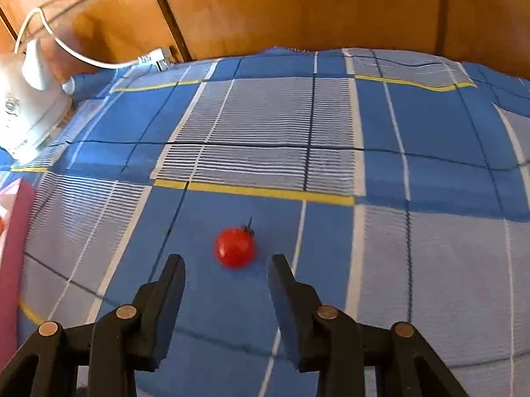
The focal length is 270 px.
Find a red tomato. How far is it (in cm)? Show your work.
Pixel: (235, 246)
Edge pixels: (215, 256), (255, 239)
Size in pixels = √((255 − 215)² + (256 − 239)²) = 43 px
Real size ≈ 2.7 cm
Depth = focal length × real size ÷ size in pixels = 270 × 2.7 ÷ 43 = 17.0 cm
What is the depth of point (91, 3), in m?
0.317
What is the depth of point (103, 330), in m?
0.064
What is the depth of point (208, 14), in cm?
31.6
